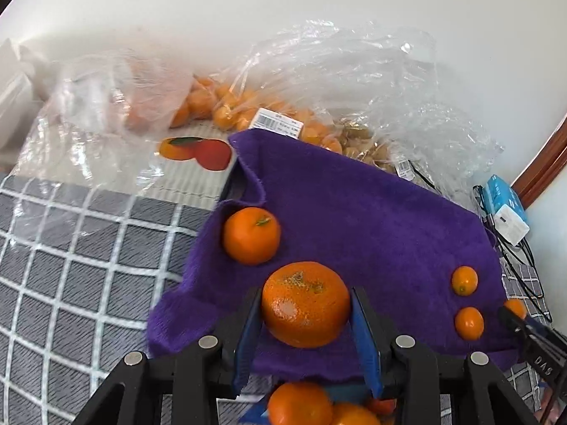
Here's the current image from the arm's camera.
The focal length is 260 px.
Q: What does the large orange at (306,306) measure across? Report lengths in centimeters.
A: 3.8 centimeters
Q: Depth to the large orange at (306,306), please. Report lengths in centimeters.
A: 9.9 centimeters
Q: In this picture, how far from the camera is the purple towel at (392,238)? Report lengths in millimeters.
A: 263 millimeters
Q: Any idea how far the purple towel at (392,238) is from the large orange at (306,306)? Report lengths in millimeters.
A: 190 millimeters
